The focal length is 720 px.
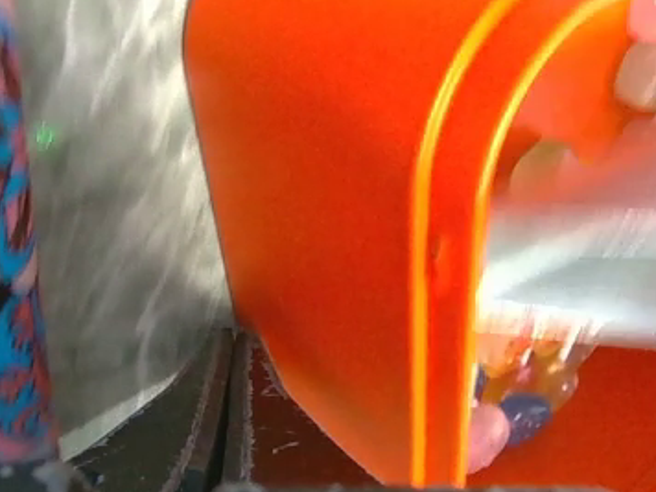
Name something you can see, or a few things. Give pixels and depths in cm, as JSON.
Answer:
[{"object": "tray", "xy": [325, 187], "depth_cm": 10.3}]

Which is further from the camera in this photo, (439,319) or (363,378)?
(363,378)

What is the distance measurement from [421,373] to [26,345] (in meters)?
0.061

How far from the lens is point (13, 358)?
10.9 cm

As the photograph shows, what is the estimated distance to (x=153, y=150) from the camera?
0.121 metres

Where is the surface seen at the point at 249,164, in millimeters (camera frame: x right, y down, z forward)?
(-13, -13, 116)

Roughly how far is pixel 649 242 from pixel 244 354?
7.9cm

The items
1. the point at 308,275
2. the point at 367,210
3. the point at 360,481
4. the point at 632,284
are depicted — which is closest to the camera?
the point at 360,481

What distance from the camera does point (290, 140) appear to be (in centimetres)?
10.5

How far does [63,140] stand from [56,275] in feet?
0.078

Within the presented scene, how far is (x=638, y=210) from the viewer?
13.6cm

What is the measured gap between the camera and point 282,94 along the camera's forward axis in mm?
101

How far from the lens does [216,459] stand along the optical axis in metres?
0.082

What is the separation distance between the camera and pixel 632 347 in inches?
11.24

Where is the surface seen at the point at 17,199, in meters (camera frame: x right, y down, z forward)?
(-0.044, -0.007, 0.099)

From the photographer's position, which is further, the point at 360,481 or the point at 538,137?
the point at 538,137

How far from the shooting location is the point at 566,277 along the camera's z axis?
14.9 cm
